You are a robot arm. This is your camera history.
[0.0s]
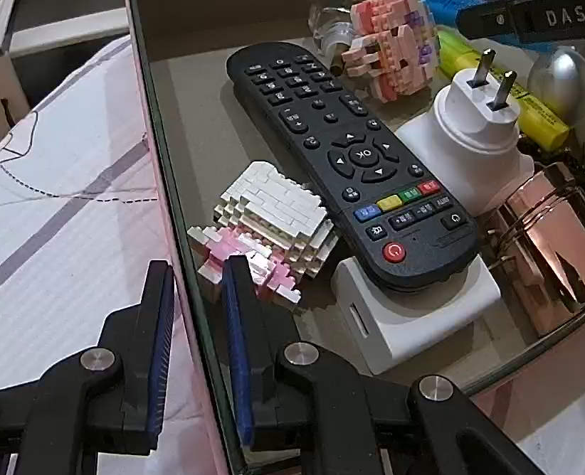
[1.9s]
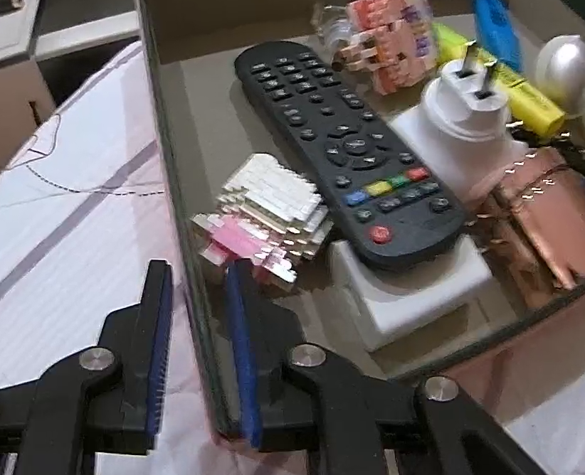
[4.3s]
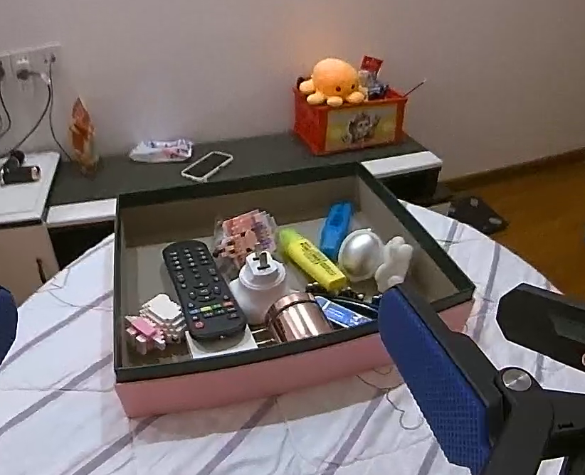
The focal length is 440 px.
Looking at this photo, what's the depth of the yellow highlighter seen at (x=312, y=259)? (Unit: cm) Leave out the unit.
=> 41.8
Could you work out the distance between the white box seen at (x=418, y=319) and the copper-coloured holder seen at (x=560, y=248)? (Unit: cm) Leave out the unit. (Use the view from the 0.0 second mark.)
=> 6.1
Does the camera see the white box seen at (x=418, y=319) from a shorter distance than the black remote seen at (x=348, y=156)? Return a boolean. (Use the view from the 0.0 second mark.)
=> True
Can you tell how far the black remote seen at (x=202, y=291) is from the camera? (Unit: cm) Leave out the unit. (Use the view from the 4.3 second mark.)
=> 36.6
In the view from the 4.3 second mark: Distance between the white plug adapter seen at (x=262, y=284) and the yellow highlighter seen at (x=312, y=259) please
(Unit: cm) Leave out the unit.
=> 8.0
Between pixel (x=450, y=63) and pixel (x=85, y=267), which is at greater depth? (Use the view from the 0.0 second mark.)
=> pixel (x=450, y=63)
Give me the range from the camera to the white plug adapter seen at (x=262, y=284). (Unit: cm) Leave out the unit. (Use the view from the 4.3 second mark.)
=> 35.3
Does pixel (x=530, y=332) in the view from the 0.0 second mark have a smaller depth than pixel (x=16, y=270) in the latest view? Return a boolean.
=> True
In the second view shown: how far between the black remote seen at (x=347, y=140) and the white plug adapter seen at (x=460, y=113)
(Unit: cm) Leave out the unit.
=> 4.7
